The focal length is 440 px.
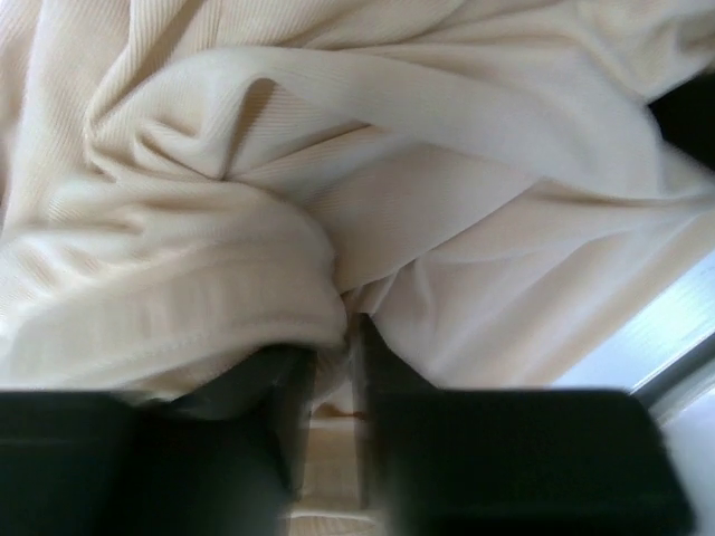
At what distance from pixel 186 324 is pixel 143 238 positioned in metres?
0.026

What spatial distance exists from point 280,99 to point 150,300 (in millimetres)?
62

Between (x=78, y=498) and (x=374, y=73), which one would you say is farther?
(x=374, y=73)

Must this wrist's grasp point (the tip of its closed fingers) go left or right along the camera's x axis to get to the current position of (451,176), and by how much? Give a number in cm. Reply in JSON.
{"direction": "right", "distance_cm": 3.6}

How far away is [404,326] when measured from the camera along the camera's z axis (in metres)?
0.162

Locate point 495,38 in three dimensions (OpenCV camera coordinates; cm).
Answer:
(3.9, -6.2, 11.4)

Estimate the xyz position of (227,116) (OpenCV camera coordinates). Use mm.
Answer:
(-30, -38, 108)

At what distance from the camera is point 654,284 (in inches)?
7.42

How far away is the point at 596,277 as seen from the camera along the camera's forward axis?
0.574 ft

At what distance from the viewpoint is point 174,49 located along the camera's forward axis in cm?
10.8

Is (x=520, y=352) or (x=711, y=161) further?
(x=520, y=352)

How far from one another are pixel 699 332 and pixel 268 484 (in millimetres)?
242

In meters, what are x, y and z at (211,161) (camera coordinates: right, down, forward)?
(-0.036, -0.029, 0.114)

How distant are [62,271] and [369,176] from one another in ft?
0.299

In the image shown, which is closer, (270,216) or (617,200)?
(270,216)

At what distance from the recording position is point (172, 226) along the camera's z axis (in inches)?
4.53

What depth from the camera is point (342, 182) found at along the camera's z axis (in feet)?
0.422

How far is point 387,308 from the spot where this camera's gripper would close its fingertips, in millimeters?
21

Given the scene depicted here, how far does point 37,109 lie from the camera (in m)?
0.110

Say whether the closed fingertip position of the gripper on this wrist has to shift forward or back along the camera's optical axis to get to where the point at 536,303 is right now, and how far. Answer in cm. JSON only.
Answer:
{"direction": "forward", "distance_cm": 2.9}

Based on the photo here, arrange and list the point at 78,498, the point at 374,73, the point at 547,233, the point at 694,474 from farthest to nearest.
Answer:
1. the point at 694,474
2. the point at 547,233
3. the point at 374,73
4. the point at 78,498

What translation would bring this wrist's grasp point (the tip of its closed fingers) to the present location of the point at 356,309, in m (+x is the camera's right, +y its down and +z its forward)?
(0.008, -0.004, 0.003)

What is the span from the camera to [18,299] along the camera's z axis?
0.127 m

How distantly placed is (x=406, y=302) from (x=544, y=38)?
0.089 metres

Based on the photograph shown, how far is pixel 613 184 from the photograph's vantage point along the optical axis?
13.8cm

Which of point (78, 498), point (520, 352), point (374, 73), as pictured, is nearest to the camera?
point (78, 498)
